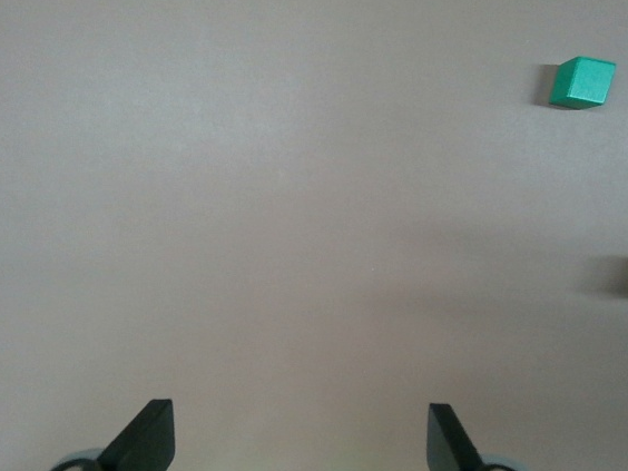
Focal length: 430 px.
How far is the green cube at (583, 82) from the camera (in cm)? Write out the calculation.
Actual size ≈ 6.3 cm
Endpoints: (556, 77), (608, 88)
Size in pixels = √((608 − 556)² + (88 − 77)²) = 53 px
Distance = focal length × actual size / size in pixels = 430 × 6.3 / 53 = 51.1 cm
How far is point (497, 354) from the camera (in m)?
0.668
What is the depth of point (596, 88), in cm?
53.3
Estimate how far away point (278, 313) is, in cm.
66.1
